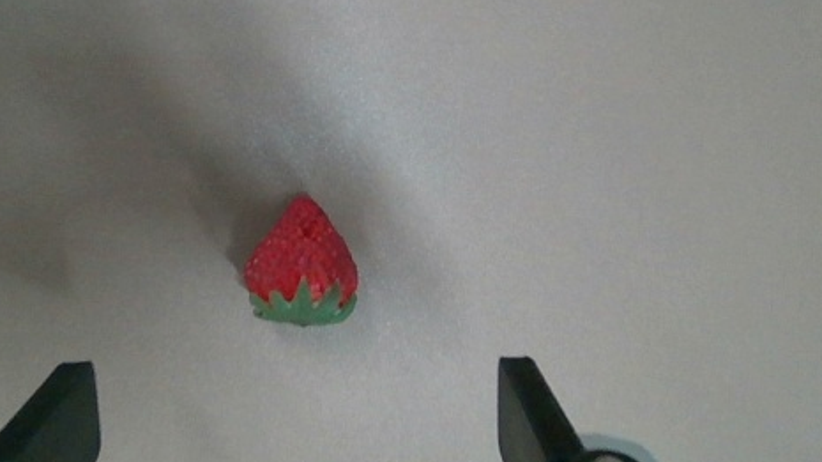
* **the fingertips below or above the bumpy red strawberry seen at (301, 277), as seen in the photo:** below
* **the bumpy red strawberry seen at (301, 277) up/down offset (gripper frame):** 0.022 meters up
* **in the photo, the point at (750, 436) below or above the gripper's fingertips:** below
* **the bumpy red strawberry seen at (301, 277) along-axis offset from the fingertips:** 0.016 meters
